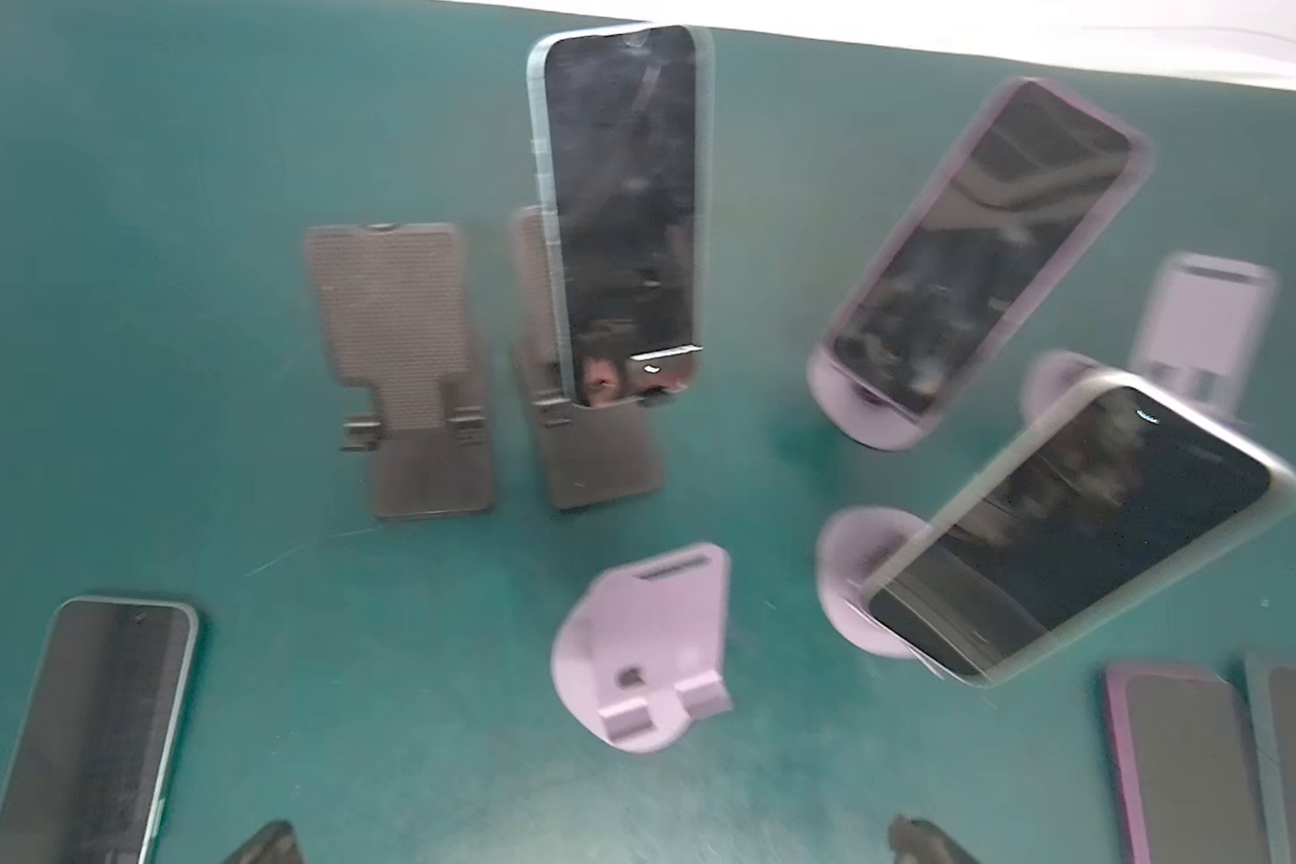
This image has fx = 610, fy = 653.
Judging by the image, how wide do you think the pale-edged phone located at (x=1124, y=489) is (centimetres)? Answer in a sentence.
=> The pale-edged phone located at (x=1124, y=489) measures 8.0 cm across.
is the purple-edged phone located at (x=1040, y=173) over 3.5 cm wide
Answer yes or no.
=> Yes
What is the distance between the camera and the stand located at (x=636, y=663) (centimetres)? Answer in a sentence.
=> The scene depth at the stand located at (x=636, y=663) is 26.4 cm.
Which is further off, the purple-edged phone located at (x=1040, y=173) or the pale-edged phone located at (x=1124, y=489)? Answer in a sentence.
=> Ranking the purple-edged phone located at (x=1040, y=173) and the pale-edged phone located at (x=1124, y=489) by depth, the farther comes out as the purple-edged phone.
